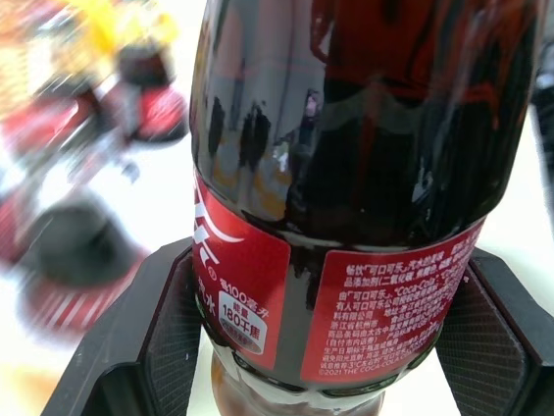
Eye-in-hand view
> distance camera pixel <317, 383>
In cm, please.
roughly 6.5 cm
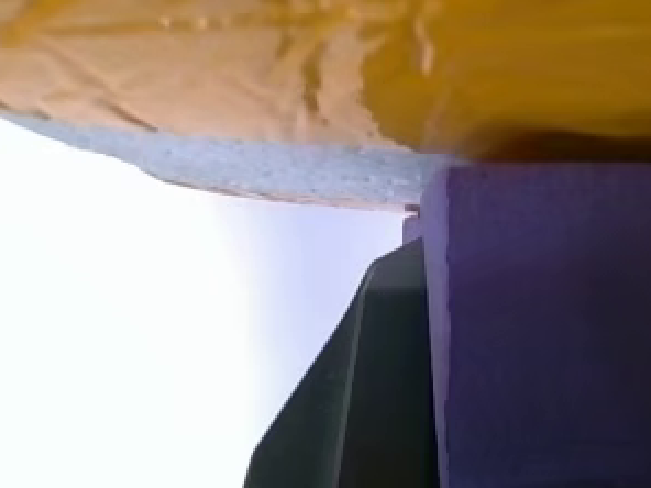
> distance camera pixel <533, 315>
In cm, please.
roughly 5.6 cm
